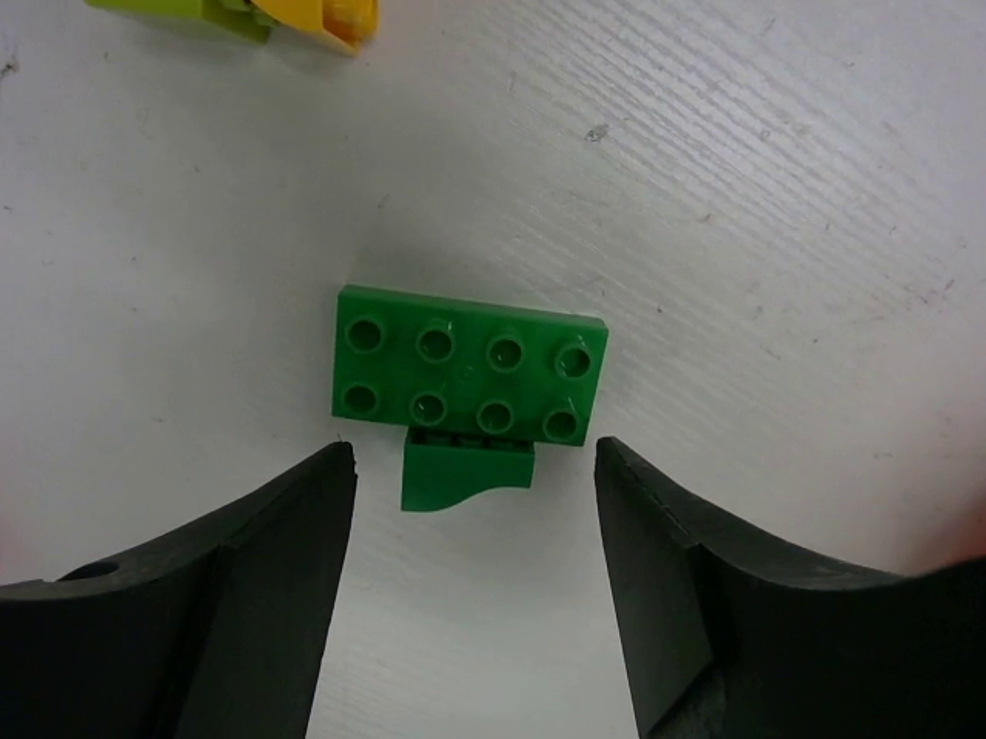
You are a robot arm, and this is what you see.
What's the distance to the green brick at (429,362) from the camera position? 13.9 centimeters
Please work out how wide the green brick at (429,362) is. 3.1 centimeters
